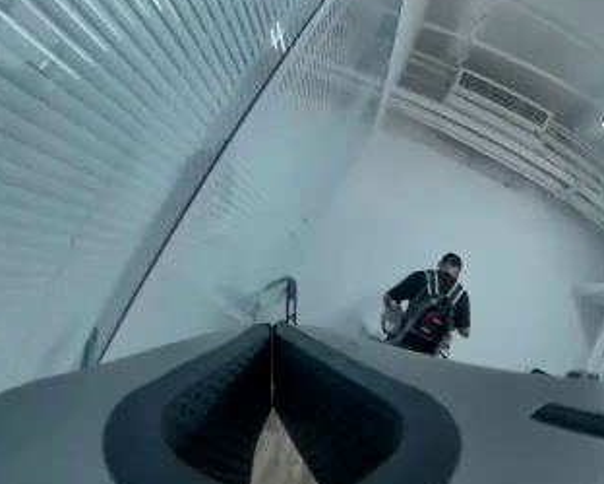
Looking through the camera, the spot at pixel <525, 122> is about 200.5 centimetres away.
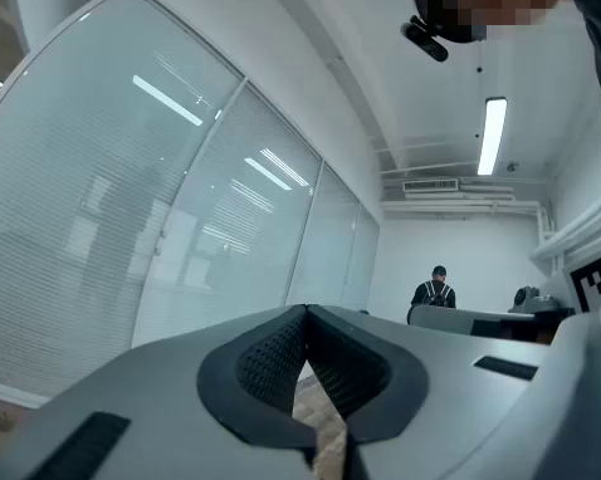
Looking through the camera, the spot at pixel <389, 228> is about 334.0 centimetres away.
